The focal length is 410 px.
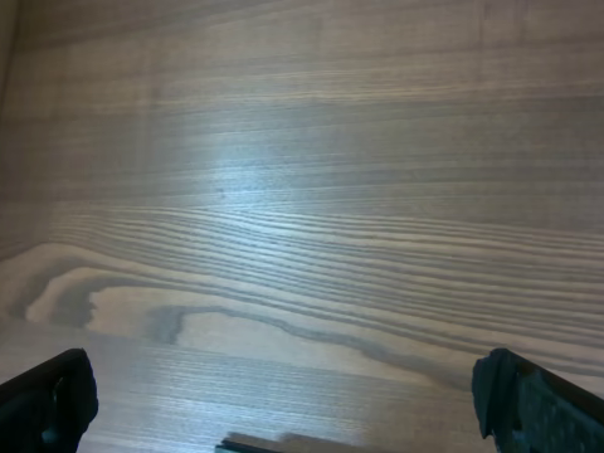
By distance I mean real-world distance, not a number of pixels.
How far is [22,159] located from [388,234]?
50.1 centimetres

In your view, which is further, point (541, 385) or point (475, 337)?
point (475, 337)

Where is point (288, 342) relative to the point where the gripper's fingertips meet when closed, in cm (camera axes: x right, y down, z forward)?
(-1.0, 8.2, 31.1)

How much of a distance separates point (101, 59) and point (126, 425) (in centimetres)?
45.8

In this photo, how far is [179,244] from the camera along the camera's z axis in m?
0.458

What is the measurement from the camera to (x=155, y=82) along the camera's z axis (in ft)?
1.652

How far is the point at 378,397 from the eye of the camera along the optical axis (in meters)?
0.376

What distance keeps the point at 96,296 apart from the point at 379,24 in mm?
444

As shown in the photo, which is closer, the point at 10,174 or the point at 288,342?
the point at 288,342

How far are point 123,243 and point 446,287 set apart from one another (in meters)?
0.360

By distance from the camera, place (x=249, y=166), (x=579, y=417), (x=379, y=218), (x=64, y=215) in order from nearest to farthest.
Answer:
(x=579, y=417)
(x=379, y=218)
(x=249, y=166)
(x=64, y=215)

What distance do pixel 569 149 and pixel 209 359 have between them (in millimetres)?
399

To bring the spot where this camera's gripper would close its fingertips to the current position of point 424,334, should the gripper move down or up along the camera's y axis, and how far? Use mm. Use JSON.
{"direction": "down", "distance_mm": 64}

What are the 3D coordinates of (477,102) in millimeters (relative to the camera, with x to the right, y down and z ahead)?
(168, -119, 394)

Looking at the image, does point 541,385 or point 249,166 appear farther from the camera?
point 249,166

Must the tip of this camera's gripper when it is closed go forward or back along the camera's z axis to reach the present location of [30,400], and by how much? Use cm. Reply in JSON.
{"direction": "back", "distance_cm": 2.3}

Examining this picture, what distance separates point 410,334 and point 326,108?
24.3cm

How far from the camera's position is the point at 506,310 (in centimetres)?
35.9

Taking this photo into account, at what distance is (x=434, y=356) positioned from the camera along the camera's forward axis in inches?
14.49

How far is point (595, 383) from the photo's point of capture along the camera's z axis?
0.333 m

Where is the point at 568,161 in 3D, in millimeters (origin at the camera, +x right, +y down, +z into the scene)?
(235, -57, 365)

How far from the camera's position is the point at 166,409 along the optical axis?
0.432 metres

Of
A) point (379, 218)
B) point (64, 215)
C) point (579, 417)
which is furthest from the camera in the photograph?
point (64, 215)

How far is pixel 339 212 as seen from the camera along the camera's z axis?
0.413 meters

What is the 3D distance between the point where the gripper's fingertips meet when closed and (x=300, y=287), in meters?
0.318

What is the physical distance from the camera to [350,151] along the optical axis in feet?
1.379

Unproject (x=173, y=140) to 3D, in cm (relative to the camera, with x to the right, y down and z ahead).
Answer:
(-15.4, -10.3, 48.2)
